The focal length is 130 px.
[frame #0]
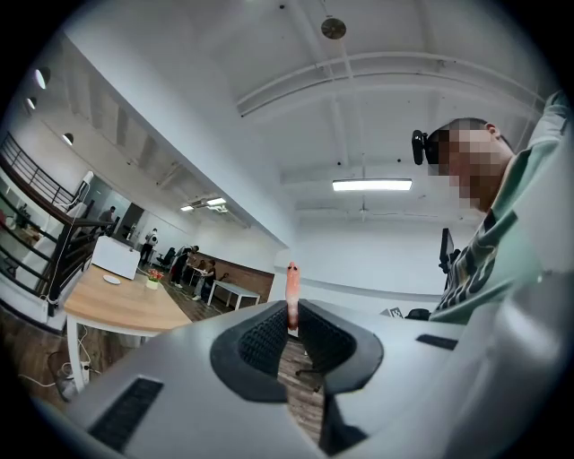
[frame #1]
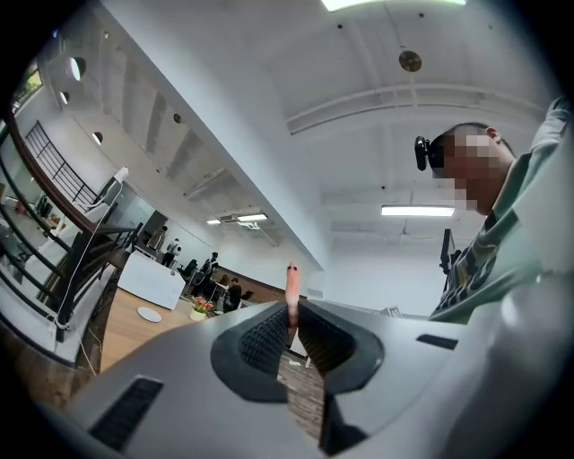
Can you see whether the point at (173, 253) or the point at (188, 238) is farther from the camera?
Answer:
The point at (188, 238).
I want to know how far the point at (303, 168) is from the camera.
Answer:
2.24 m.
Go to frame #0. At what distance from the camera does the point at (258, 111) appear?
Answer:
1.67 m.
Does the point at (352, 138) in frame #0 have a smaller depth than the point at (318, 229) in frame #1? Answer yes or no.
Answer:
Yes.
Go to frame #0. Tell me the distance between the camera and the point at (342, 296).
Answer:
2.65 m.
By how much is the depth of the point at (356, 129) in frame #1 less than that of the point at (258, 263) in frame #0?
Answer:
2.32 m.
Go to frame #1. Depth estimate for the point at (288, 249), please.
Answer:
4.35 m.
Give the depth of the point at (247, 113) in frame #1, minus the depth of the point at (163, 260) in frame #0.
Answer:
-3.25 m.
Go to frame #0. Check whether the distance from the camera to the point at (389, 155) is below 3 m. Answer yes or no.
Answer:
Yes.
